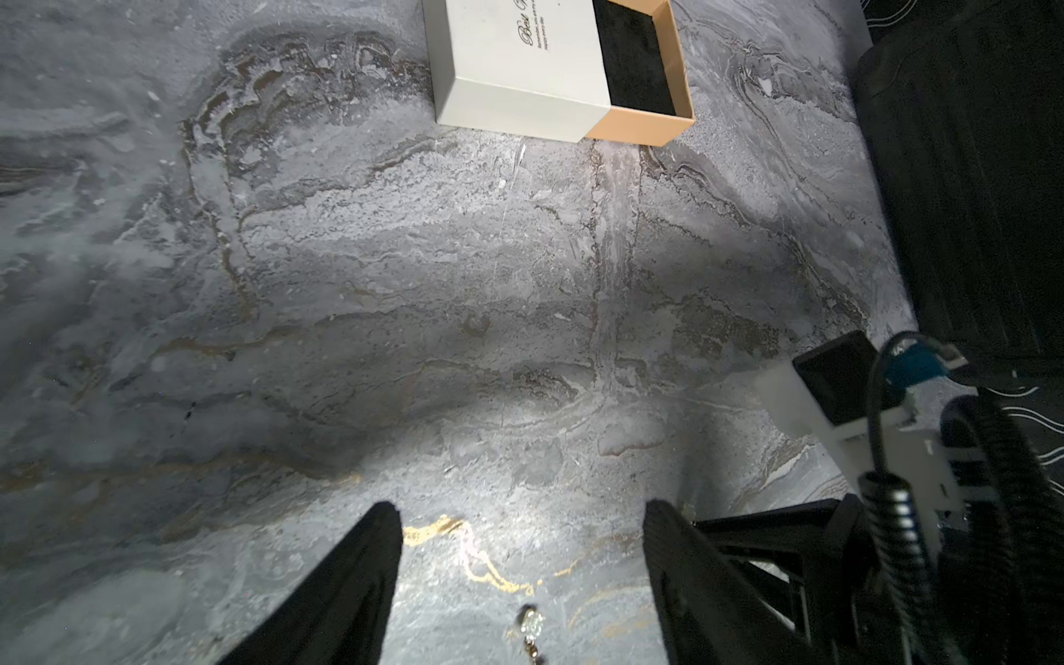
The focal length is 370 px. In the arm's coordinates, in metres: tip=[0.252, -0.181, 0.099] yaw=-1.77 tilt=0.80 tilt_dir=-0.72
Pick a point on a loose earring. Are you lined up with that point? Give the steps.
Loose earring: at (533, 624)
Where the gripper would land, going straight down: (436, 467)
Error right in the picture ≈ 0.052 m
Error up in the picture ≈ -0.073 m
Picture right, in the arm's axes = (cos(yaw), sin(yaw)) = (cos(-1.77), sin(-1.77)) = (-0.198, -0.980)
Picture up, in the arm's axes = (-sin(yaw), cos(yaw)) = (0.980, -0.198)
Move = error right · picture right + error up · picture up = 0.052 · (-0.198, -0.980) + (-0.073) · (0.980, -0.198) = (-0.082, -0.037) m
New position = tip + move = (0.252, -0.181) + (-0.082, -0.037) = (0.170, -0.218) m
Distance to move = √((-0.082)² + (-0.037)²) = 0.090 m
Lined up (within 0.02 m)? 0.090 ≥ 0.02, so no
